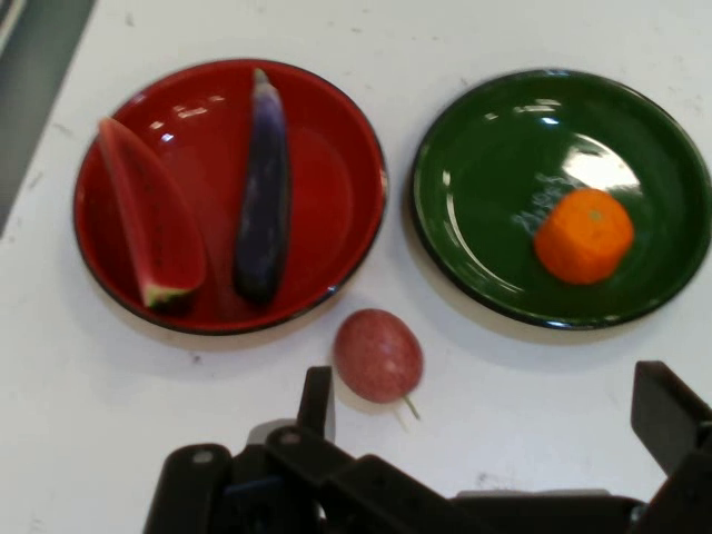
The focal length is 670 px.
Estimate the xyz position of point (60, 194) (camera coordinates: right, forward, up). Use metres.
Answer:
(-0.247, 0.566, 0.060)

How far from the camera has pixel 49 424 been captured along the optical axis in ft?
1.583

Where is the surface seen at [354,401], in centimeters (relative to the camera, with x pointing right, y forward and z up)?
(-0.2, 47.9, -9.6)

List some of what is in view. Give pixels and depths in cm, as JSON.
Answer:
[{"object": "red plate", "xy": [333, 166], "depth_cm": 55.9}, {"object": "green plate", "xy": [477, 223], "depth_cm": 53.2}, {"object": "reddish fruit", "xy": [378, 356], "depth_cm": 43.6}]

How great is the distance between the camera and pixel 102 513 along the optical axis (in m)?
0.455

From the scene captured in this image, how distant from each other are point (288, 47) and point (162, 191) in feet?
0.677

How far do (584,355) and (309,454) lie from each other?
403 millimetres

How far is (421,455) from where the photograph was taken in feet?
1.511

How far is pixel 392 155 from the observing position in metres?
0.568

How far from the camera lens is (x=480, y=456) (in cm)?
45.9

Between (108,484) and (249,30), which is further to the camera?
(249,30)

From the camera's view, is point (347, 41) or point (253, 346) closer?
point (253, 346)

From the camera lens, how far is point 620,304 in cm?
48.8

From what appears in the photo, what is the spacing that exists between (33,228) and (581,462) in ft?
1.491

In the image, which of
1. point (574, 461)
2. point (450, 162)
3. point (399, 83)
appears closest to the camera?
point (574, 461)

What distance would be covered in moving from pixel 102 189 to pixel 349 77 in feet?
0.765

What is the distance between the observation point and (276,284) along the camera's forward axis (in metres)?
0.495

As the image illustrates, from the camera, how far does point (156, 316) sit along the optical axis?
0.476 m
